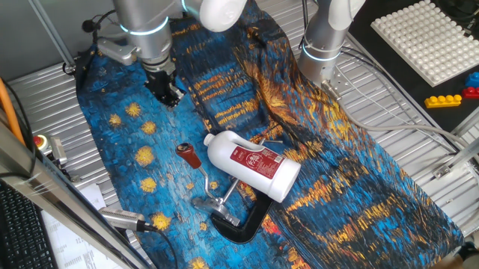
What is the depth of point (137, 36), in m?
0.714
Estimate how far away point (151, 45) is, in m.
0.738
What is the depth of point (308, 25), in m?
1.060
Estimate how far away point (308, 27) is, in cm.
106.0
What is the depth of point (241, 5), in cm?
66.8
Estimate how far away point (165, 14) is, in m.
0.718
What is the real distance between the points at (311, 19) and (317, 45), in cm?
8.0
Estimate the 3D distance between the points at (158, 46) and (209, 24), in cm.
15.4
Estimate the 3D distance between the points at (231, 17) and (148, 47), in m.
0.197
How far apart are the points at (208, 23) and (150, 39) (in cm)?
15.1
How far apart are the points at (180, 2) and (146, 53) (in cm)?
14.3
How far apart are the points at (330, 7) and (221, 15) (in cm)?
40.6
